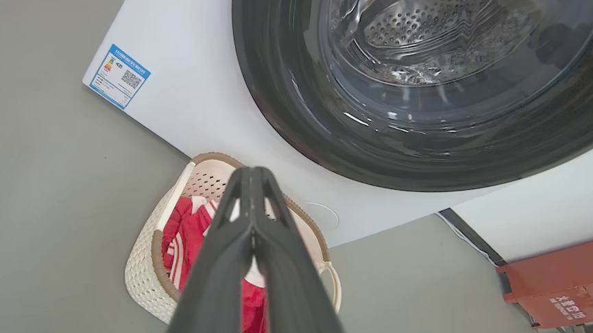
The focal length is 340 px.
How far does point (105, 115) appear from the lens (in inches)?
21.25

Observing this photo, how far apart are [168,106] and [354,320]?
623 mm

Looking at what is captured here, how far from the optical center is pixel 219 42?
42.9 cm

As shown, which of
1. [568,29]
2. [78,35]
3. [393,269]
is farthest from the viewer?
[393,269]

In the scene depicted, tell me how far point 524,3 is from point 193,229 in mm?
521

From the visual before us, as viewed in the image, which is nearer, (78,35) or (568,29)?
(568,29)

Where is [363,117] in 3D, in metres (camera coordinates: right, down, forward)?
(0.096, -0.072, 0.496)

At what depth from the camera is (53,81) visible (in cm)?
49.6

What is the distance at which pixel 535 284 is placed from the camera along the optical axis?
1.40 meters

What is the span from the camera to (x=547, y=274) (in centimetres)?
139.6

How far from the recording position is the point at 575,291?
129.7 centimetres

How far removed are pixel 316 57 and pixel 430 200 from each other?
34.0 cm

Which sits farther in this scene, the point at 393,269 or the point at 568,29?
the point at 393,269

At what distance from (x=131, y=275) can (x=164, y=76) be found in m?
0.29

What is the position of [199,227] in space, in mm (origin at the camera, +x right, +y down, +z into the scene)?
(-143, 89, 494)

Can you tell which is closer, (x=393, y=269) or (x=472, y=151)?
(x=472, y=151)

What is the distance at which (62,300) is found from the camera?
0.41 metres

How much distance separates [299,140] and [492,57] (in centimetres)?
28.4

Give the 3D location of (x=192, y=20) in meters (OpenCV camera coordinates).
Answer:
(-0.137, -0.192, 0.411)

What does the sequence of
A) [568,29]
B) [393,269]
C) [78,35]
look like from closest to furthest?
[568,29]
[78,35]
[393,269]

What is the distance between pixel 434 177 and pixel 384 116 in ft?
0.39

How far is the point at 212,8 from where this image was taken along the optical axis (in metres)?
0.40

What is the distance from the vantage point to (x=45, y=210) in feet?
1.41
